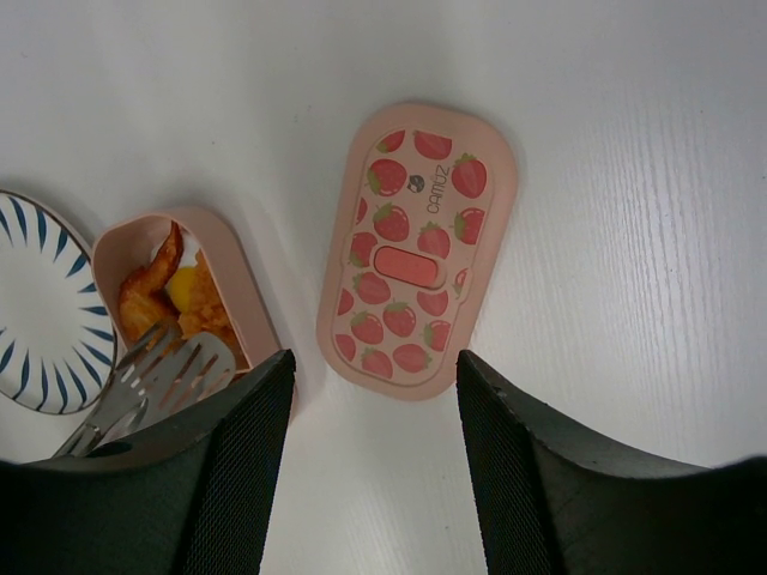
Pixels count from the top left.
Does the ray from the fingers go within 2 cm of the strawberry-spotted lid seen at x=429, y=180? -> No
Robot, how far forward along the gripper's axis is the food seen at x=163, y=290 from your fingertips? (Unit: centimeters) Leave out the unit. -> 14.4
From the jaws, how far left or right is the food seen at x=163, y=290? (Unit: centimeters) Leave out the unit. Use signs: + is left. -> 15.9
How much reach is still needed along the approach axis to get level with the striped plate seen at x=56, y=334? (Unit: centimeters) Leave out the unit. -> 15.4
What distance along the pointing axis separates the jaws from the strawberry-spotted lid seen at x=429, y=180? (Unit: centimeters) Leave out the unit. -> 14.6
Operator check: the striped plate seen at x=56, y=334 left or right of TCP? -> left
